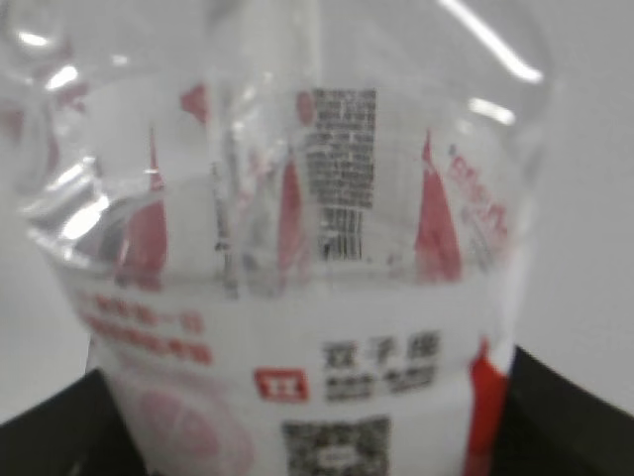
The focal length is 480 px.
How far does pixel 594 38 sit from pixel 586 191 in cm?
11.0

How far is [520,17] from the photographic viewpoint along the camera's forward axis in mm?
339

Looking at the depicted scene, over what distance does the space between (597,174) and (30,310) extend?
37.6cm

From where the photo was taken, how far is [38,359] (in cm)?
31.3

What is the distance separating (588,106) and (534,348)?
0.529ft

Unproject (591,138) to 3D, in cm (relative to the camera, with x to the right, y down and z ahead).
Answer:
(17.5, -5.2, 31.5)

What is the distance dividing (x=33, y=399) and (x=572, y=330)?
0.33 metres

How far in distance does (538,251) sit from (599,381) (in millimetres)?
79

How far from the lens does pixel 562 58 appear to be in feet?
1.09

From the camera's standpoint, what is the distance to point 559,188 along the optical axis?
309 mm

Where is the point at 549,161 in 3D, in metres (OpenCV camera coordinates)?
(0.148, -0.038, 0.315)

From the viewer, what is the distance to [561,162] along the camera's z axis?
31.3cm

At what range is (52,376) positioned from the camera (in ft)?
1.01

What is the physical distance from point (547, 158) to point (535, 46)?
81 mm

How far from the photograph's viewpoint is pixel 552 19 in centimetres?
34.0

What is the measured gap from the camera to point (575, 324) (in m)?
0.29

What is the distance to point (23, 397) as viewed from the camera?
0.31 meters

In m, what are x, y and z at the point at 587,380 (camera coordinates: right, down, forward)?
(0.153, 0.091, 0.279)
